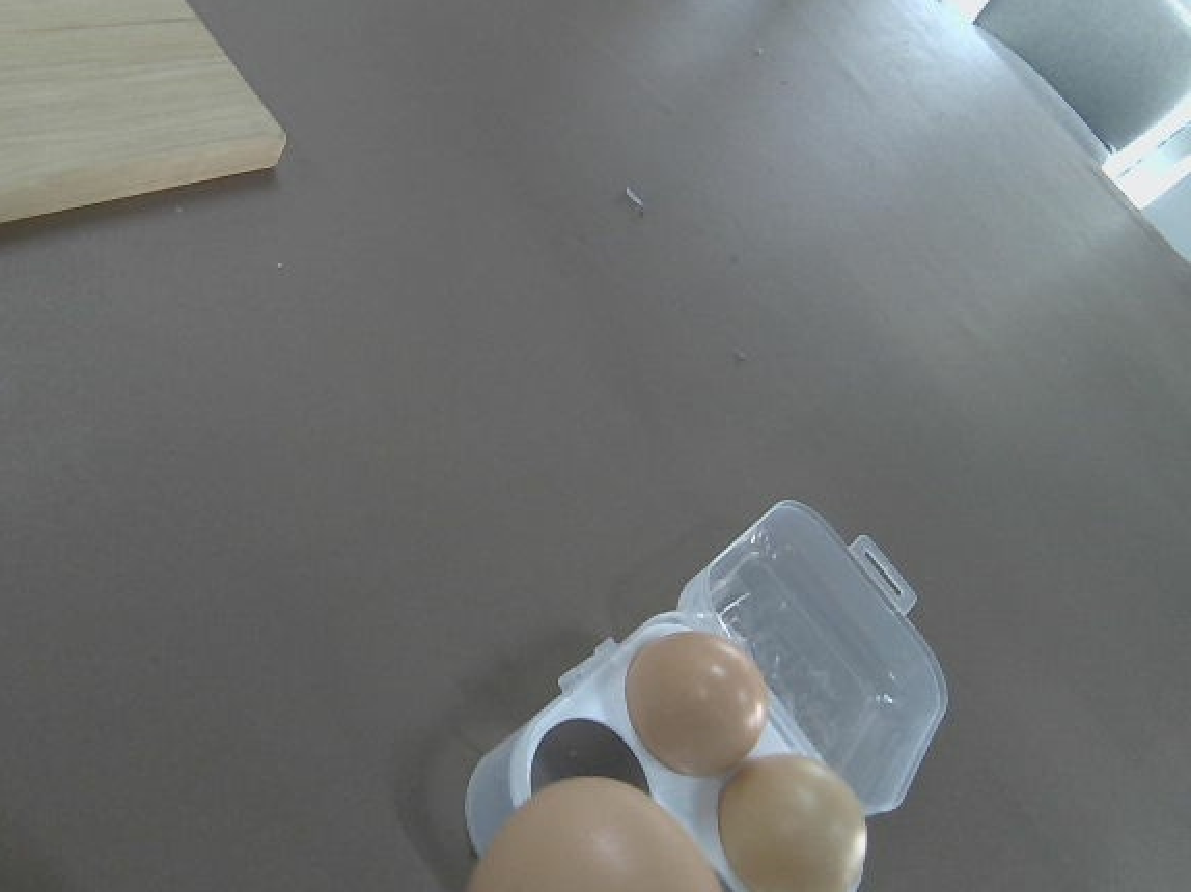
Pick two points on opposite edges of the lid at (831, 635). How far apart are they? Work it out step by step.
Actual span ~ 10.2 cm
Edge pixels: (740, 535), (928, 740)
Span in pixels = sqrt((928 - 740)**2 + (740 - 535)**2) = 278 px
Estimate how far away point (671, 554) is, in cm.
38.5
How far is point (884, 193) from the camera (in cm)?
68.8
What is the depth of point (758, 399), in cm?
47.4
